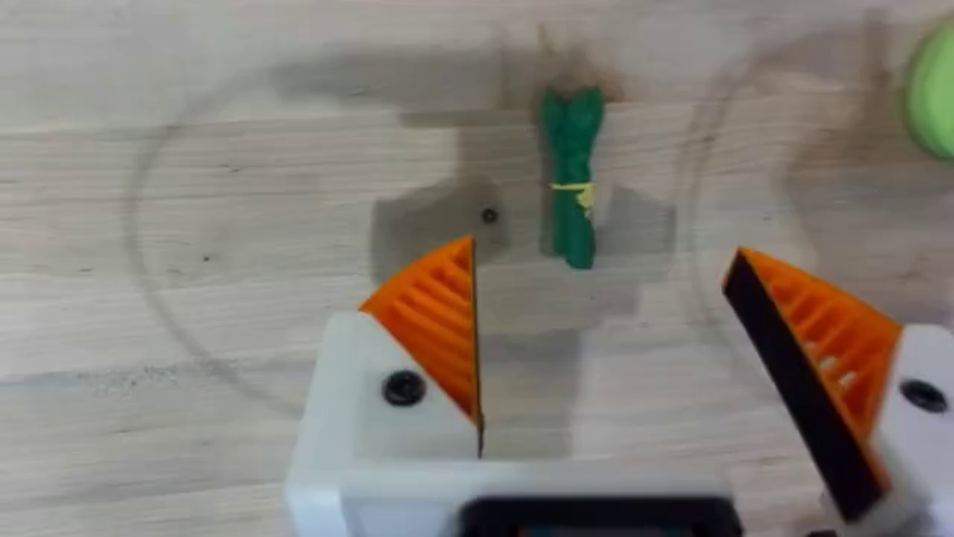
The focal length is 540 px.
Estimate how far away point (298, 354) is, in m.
0.333
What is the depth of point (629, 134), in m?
0.332
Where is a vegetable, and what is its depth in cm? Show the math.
Location: (568, 176)
Edge pixels: (571, 94), (571, 267)
Size in pixels = 267 - 94 = 173 px
Real size ~ 9.9 cm
Distance = focal length * real size / size in pixels = 540 * 9.9 / 173 = 30.9 cm
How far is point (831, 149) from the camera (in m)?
0.344
